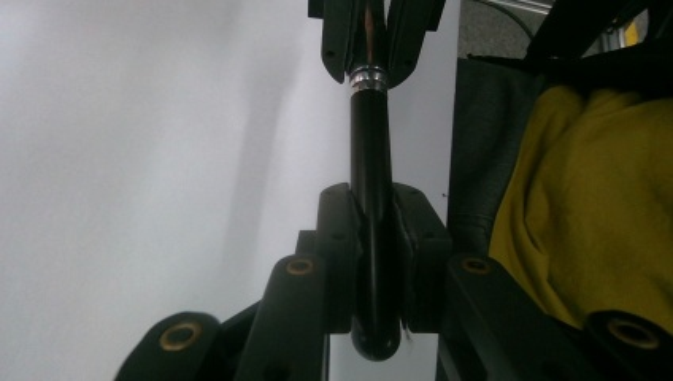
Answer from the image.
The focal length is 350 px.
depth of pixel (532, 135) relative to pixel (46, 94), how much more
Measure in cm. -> 12.5 centimeters
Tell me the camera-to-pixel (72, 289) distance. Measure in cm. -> 14.3 centimeters
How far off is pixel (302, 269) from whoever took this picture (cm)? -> 7.0 centimeters
